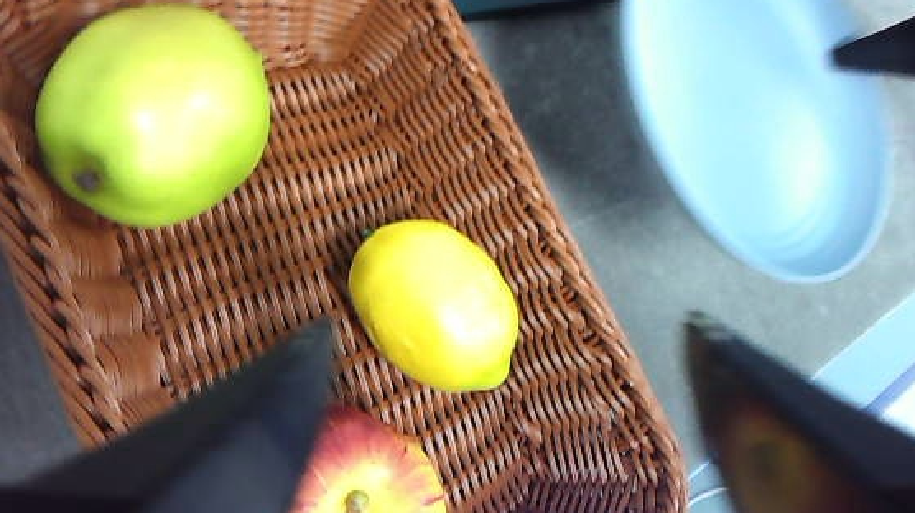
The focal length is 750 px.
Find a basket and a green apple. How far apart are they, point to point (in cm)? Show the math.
Basket: pixel (515, 222), depth ≈ 33.2 cm
Green apple: pixel (153, 114), depth ≈ 24.3 cm
Difference across the image ≈ 12.4 cm
Depth difference = 33.2 - 24.3 = 8.9 cm
Distance = √(difference across the image² + depth difference²) = √(12.4² + 8.9²) = 15.3 cm
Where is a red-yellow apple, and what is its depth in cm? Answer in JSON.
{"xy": [359, 510], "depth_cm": 22.8}
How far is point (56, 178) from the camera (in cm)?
24.9
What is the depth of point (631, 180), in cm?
44.8
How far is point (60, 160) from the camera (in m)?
0.244
